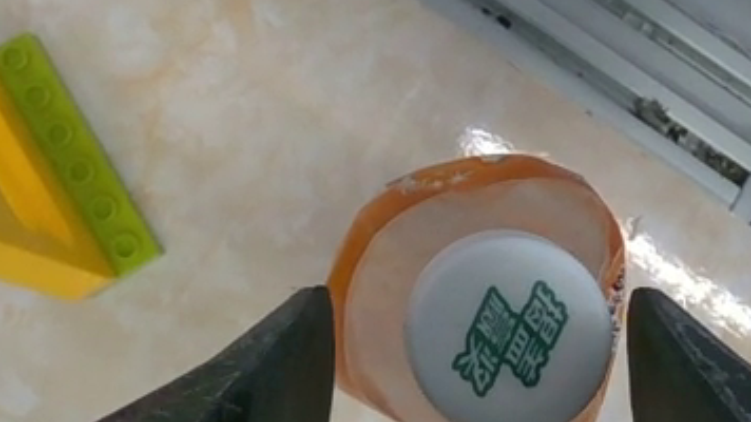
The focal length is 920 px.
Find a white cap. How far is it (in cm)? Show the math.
Position in the image: (507, 311)
Endpoints: (432, 259), (582, 408)
Span in the image = √((582 − 432)² + (408 − 259)²) = 211 px
Actual span ≈ 3.1 cm
Distance from the camera = focal length × actual span ÷ span in the image = 920 × 3.1 ÷ 211 = 13.5 cm
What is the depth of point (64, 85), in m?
0.342
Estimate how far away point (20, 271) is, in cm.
27.8
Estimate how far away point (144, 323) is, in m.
0.340
